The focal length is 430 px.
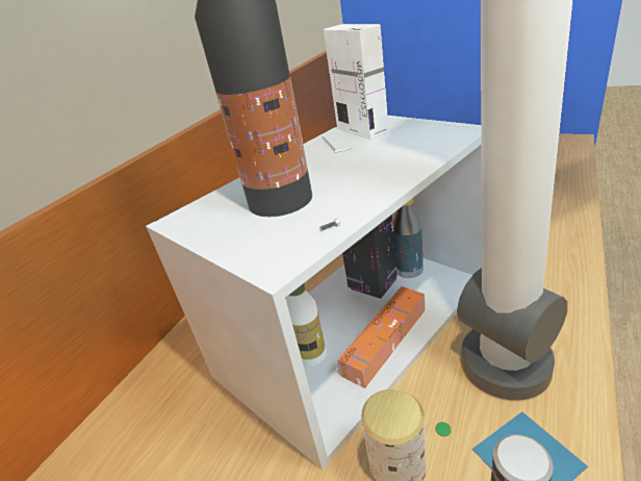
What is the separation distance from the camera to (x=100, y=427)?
698 mm

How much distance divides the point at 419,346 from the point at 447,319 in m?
0.082

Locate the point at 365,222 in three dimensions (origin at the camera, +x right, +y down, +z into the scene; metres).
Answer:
(0.052, -0.021, 0.501)

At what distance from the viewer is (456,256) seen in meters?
0.847

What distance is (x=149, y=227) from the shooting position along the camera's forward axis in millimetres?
578

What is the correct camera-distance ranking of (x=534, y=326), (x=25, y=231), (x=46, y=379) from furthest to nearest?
1. (x=46, y=379)
2. (x=25, y=231)
3. (x=534, y=326)

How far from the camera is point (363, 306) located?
816 millimetres

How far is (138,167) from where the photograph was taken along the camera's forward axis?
754 mm

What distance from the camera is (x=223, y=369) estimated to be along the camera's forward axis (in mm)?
673

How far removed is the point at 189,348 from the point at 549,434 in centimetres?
60.2

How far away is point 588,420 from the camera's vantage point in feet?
1.906

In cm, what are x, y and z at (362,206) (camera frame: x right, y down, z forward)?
(5.2, -4.2, 53.3)

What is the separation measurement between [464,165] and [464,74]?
2.562ft

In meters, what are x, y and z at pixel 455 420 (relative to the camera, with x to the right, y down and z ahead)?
(0.189, 0.252, 0.611)

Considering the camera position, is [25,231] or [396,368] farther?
[396,368]

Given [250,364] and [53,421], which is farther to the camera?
[53,421]

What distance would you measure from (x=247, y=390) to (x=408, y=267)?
1.274 ft

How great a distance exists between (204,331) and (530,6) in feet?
1.819

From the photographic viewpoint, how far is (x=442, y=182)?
781 mm

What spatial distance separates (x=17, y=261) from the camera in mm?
593

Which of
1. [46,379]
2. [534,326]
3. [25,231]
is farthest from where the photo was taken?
[46,379]

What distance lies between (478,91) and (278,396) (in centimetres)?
120.3
